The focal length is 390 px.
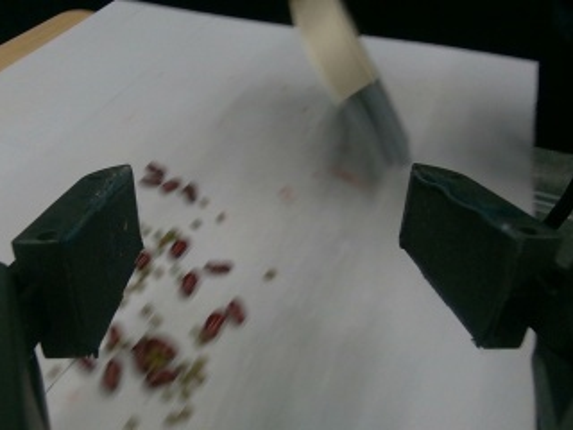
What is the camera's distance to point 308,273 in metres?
0.226

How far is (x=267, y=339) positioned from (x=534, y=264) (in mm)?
144

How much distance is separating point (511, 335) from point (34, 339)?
9.6cm

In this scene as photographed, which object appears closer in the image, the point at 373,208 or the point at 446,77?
the point at 373,208

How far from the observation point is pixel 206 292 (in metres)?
0.215

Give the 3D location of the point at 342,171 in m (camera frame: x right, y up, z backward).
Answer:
(0.040, 0.032, -0.286)

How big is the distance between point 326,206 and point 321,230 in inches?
0.82

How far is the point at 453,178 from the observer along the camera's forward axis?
102mm

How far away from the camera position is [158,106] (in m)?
0.340

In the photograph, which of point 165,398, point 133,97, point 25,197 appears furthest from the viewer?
point 133,97

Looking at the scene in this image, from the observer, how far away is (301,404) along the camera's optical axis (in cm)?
17.9

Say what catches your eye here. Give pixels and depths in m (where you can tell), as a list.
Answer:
- beans (167, 341): 0.195 m
- brush (359, 117)

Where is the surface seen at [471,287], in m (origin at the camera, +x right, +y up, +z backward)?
(0.040, -0.016, -0.089)

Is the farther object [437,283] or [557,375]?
[437,283]

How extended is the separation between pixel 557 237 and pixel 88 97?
376mm

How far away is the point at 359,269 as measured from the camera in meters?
0.230

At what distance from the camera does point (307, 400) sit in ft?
0.591

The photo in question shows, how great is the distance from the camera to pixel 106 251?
0.086 m
